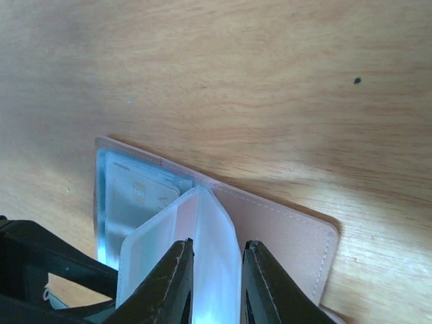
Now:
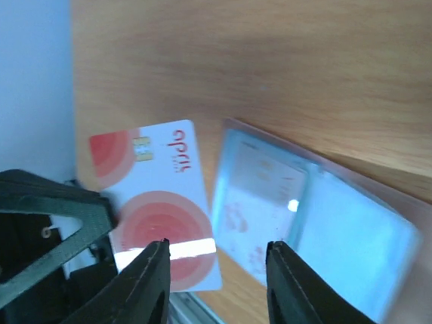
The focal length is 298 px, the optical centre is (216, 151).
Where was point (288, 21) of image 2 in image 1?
[141, 28]
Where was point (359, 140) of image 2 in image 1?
[223, 149]
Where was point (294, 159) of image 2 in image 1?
[166, 177]
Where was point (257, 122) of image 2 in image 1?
[130, 139]
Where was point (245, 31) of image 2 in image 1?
[103, 40]
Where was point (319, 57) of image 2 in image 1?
[176, 64]
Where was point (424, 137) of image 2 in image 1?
[278, 141]
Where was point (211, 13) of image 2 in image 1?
[67, 22]
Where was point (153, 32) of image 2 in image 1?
[13, 45]
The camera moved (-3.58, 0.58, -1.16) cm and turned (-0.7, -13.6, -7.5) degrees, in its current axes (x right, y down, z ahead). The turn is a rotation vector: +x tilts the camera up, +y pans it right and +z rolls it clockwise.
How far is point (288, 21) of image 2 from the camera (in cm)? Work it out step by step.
Match in image 1: (141, 28)
Lens distortion: small
With the camera's turn undone = (141, 28) rotated by (0.7, 13.6, 7.5) degrees = (229, 23)
Parallax in x = 229 - 288 = -59 px
Pixels from centre = 229 - 216 = 13 px
Depth = (focal length * move right - pixels from centre * move ahead) / parallax = (298 * (-3.58) - 13 * (-1.16)) / (-59) = (-1066.84 - (-15.08)) / (-59) = -1051.76 / (-59) = 17.8 cm
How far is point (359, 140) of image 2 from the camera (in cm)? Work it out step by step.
Match in image 1: (223, 149)
Lens distortion: small
With the camera's turn undone = (223, 149) rotated by (0.7, 13.6, 7.5) degrees = (296, 151)
Parallax in x = 296 - 359 = -63 px
Pixels from centre = 296 - 216 = 80 px
Depth = (focal length * move right - pixels from centre * move ahead) / parallax = (298 * (-3.58) - 80 * (-1.16)) / (-63) = (-1066.84 - (-92.8)) / (-63) = -974.04 / (-63) = 15.5 cm
